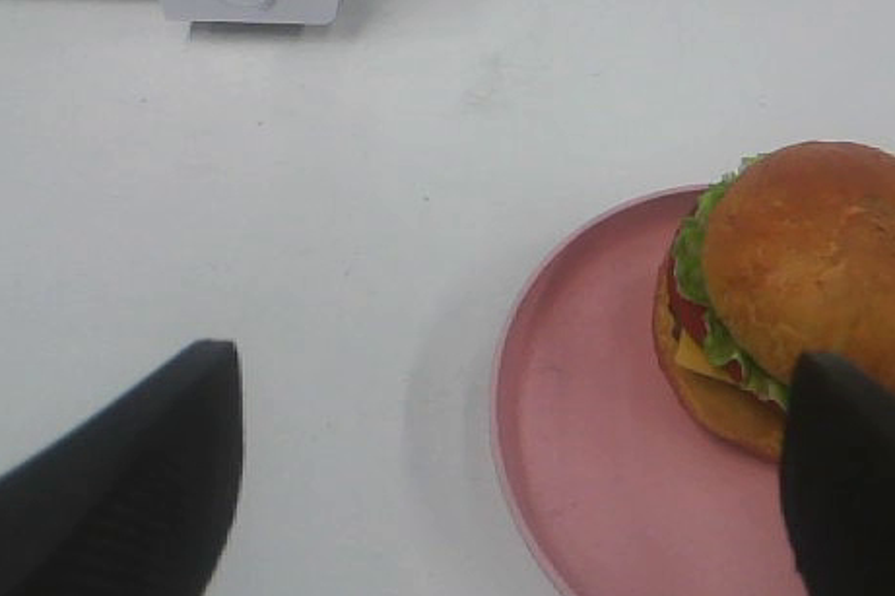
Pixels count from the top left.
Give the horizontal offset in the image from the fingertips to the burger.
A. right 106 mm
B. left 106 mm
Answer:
A. right 106 mm
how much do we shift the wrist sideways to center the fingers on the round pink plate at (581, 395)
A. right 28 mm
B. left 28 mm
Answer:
A. right 28 mm
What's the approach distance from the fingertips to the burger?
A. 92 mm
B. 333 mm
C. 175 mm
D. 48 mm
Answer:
C. 175 mm
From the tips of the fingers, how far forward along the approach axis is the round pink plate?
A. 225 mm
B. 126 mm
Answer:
A. 225 mm
